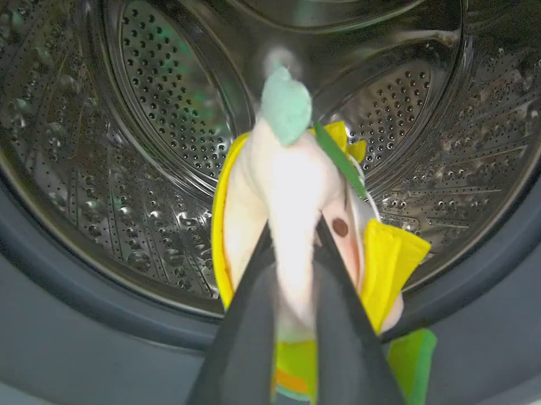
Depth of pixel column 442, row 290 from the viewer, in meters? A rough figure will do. 0.17
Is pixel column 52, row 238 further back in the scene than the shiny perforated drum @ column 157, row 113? No.
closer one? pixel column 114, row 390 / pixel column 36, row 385 pixel column 36, row 385
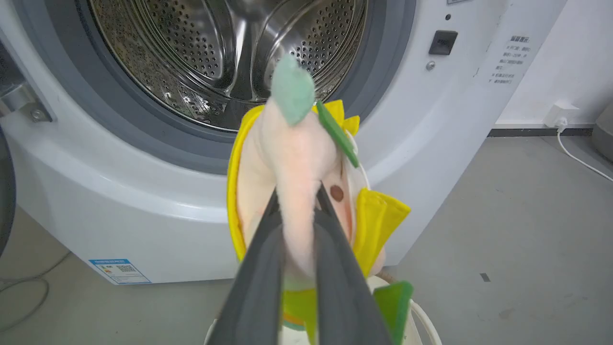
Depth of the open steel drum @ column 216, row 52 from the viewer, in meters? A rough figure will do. 0.58
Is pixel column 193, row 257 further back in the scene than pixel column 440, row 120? Yes.
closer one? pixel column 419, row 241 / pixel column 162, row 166 pixel column 162, row 166
